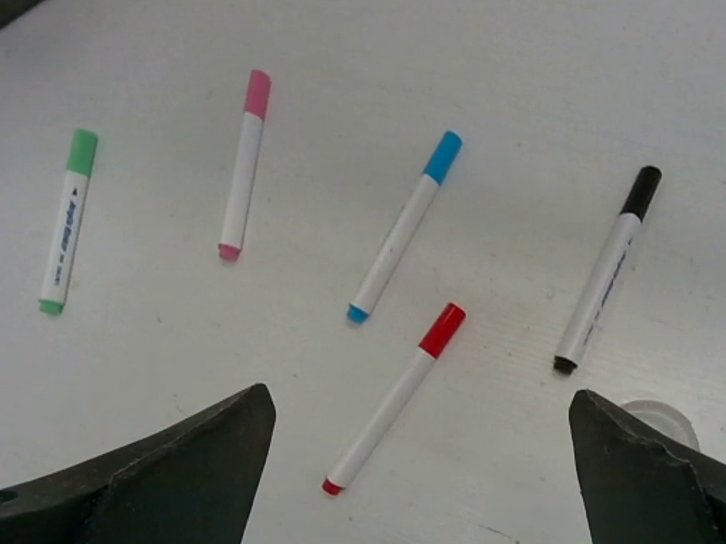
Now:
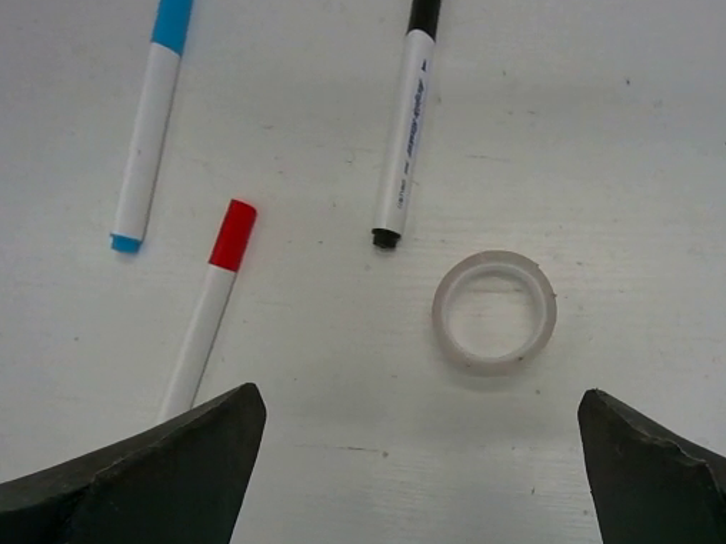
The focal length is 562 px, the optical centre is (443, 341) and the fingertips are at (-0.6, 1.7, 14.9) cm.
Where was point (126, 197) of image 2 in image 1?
[371, 279]
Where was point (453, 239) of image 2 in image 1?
[620, 380]
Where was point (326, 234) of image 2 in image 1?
[516, 349]
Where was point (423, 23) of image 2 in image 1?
[636, 209]
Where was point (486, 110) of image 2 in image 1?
[671, 286]
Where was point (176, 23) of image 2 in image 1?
[443, 163]
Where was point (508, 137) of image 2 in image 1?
[684, 311]
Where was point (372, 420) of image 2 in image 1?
[514, 510]
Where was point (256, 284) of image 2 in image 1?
[449, 374]
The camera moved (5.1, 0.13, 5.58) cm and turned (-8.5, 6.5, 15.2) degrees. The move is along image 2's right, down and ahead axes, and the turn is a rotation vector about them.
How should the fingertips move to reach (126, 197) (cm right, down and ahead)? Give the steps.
Match in image 1: (371, 279)
Lens distortion: small
Corrected for the turn = (371, 279) rotated by (8.5, -6.5, -15.2) degrees = (277, 222)
Disparity in x = 277 − 126 = 151 px
Pixels from centre = 277 − 443 = -166 px
Depth = (focal length × move right − pixels from centre × move ahead) / disparity = (562 × 5.1 − (-166) × 5.58) / 151 = (2866.2 − (-926.28)) / 151 = 3792.48 / 151 = 25.1 cm
Right of the camera ≈ -14.3 cm
Down from the camera ≈ -6.5 cm
Offset = (right, down, depth) − fingertips = (-14.3, -6.5, 25.1) − (-0.6, 1.7, 14.9) = (-13.7, -8.2, 10.2) cm
Between the fingers? no
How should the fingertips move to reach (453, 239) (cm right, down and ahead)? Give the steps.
Match in image 1: (620, 380)
Lens distortion: small
Corrected for the turn = (620, 380) rotated by (8.5, -6.5, -15.2) degrees = (547, 259)
Disparity in x = 547 − 453 = 94 px
Pixels from centre = 547 − 443 = 104 px
Depth = (focal length × move right − pixels from centre × move ahead) / disparity = (562 × 5.1 − 104 × 5.58) / 94 = (2866.2 − 580.32) / 94 = 2285.88 / 94 = 24.3 cm
Right of the camera = (x − centre x) × depth / focal length = (453 − 443) × 24.3 / 562 = 0.4 cm
Down from the camera = (y − centre y) × depth / focal length = (239 − 341) × 24.3 / 562 = -4.4 cm
Offset = (right, down, depth) − fingertips = (0.4, -4.4, 24.3) − (-0.6, 1.7, 14.9) = (1.0, -6.1, 9.4) cm
Between the fingers? no
